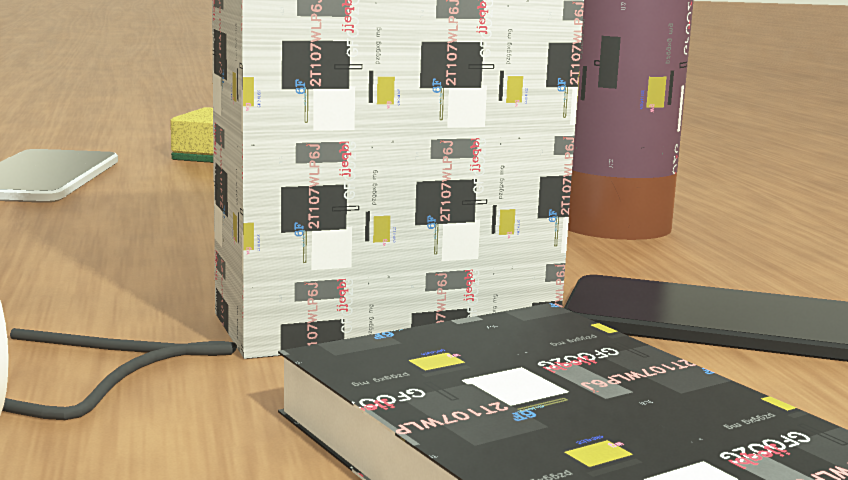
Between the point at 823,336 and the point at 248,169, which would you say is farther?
the point at 823,336

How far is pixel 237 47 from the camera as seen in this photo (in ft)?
1.485

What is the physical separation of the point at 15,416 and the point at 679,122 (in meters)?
0.454

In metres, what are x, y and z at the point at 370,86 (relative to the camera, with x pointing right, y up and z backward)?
(-0.022, 0.064, -0.467)

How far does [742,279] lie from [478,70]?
0.234 m

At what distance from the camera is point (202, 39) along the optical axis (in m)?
2.103

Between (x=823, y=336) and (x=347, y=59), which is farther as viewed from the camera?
(x=823, y=336)

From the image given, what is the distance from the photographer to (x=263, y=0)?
442mm

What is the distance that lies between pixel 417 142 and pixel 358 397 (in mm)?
142

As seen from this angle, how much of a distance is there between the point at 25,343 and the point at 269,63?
0.543ft

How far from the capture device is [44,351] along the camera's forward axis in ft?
1.567

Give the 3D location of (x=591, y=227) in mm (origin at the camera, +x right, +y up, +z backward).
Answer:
(107, 8, -712)

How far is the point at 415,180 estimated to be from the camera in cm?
48.5

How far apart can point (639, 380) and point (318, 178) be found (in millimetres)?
159

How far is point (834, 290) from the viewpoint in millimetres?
614

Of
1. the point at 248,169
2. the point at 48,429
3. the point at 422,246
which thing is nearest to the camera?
the point at 48,429

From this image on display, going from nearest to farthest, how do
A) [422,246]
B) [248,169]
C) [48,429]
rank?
[48,429] < [248,169] < [422,246]

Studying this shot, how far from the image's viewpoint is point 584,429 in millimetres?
358

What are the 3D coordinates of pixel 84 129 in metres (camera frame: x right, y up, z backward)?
(-0.319, 0.104, -1.046)

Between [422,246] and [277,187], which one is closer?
[277,187]

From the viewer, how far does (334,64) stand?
1.505 feet

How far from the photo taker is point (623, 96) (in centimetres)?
68.6

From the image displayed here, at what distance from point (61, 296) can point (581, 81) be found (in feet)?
1.116
